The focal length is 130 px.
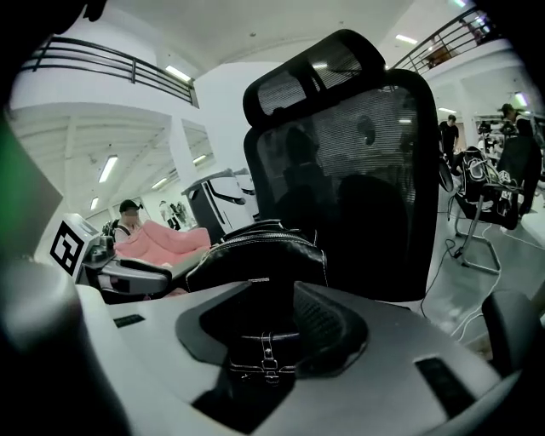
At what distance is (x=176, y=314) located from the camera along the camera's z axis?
43 mm

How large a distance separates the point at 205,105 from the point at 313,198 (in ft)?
10.841

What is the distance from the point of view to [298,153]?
30.6 centimetres

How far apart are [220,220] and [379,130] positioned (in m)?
1.569

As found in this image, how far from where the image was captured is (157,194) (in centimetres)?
380.6

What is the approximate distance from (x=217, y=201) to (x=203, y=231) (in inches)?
17.99

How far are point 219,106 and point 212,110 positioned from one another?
18.0 cm

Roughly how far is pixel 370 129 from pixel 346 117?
6.1 cm

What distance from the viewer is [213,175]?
138.0 cm

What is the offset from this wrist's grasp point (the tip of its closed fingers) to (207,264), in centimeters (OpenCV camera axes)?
(-9.3, 1.8, 7.1)

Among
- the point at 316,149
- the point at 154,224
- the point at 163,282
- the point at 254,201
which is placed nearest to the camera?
the point at 163,282

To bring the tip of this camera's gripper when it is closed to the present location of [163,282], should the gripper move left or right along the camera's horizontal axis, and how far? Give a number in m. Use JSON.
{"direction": "left", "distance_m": 0.155}

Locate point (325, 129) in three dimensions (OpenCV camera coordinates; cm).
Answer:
(12.2, -20.6, 25.4)

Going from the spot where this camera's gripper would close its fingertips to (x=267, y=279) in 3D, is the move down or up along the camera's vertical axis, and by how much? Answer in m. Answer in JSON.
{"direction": "down", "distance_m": 0.044}

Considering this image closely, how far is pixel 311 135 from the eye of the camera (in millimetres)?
279

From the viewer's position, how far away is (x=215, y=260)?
0.182 metres

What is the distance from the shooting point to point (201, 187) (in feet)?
4.512

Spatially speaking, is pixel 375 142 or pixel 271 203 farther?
pixel 271 203

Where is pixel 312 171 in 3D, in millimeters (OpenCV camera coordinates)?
(93, -111, 293)

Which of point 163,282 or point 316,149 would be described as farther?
point 316,149

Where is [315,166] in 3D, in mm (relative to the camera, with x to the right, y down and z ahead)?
(100, -122, 285)

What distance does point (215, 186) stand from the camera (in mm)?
1400

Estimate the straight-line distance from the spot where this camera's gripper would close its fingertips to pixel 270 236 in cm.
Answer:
9.0

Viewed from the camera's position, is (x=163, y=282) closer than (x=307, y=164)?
Yes

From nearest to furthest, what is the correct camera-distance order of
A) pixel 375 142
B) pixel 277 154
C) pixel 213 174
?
pixel 375 142
pixel 277 154
pixel 213 174

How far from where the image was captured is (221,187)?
1439 mm

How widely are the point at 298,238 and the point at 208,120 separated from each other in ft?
10.487
